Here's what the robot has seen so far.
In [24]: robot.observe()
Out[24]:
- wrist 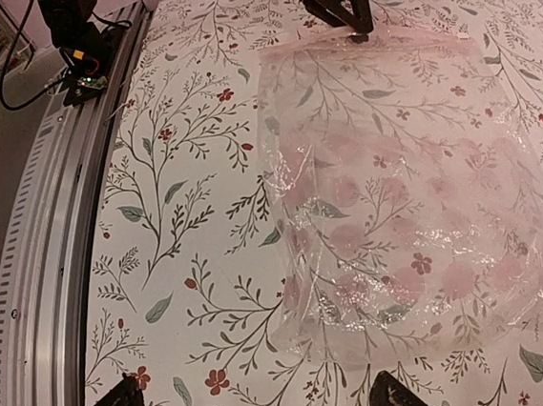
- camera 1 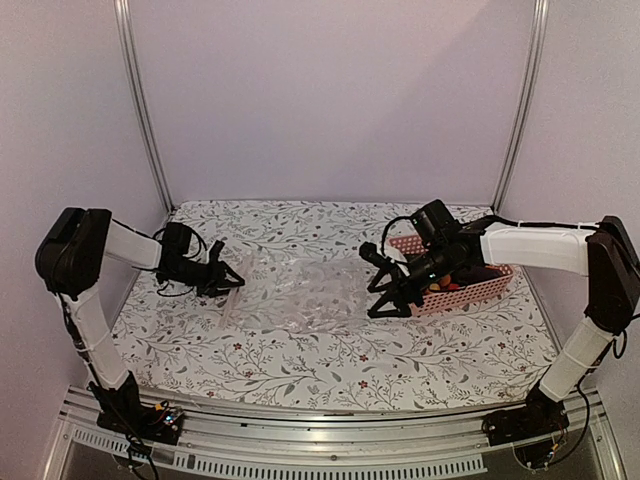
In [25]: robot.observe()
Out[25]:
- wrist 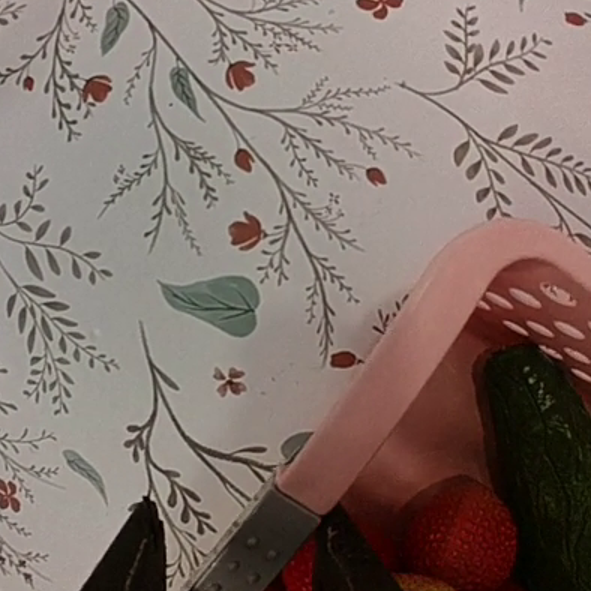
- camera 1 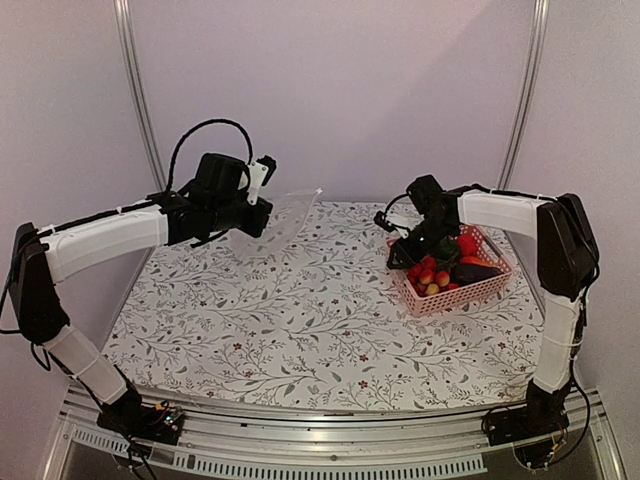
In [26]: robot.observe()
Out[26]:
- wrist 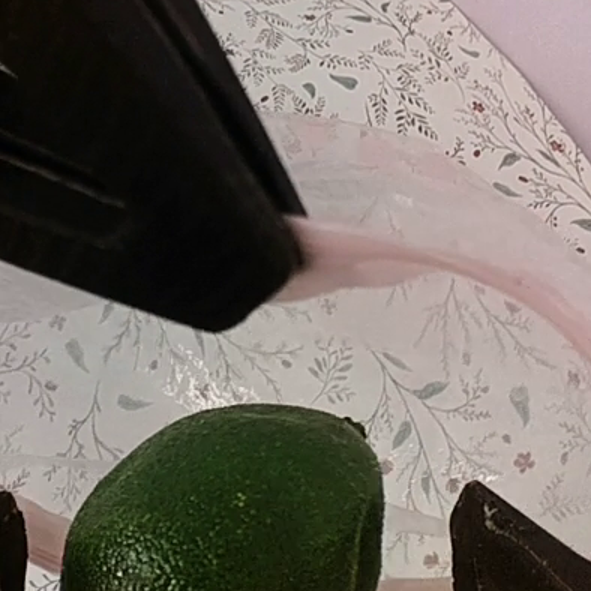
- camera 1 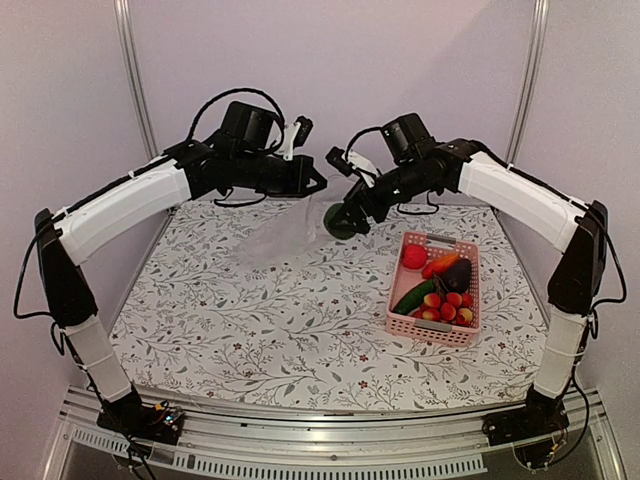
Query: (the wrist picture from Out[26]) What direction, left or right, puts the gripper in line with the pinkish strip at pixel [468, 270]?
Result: Right.
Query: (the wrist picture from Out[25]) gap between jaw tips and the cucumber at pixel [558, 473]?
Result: 9.5 cm.
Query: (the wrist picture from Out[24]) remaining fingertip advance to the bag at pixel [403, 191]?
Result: 16.6 cm.
